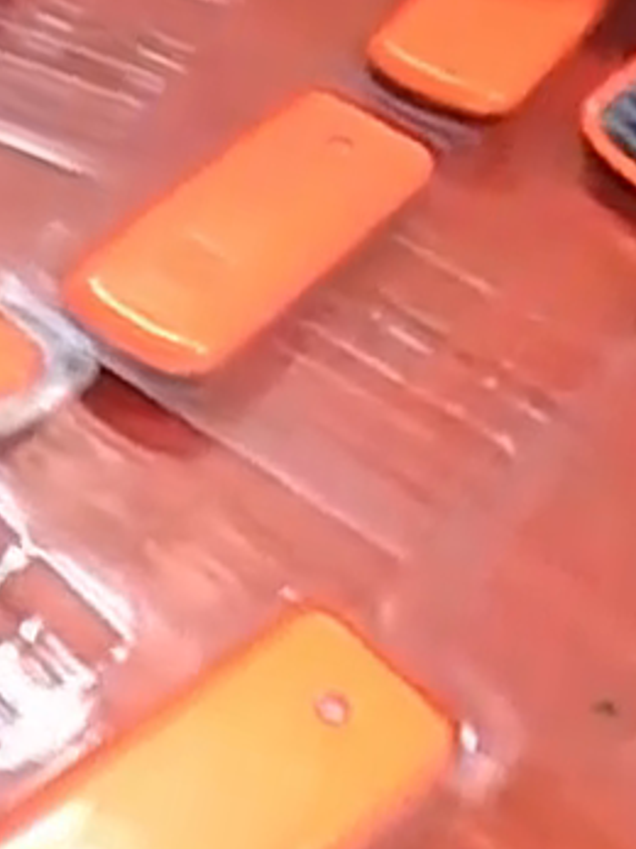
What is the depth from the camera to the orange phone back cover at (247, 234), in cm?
45.6
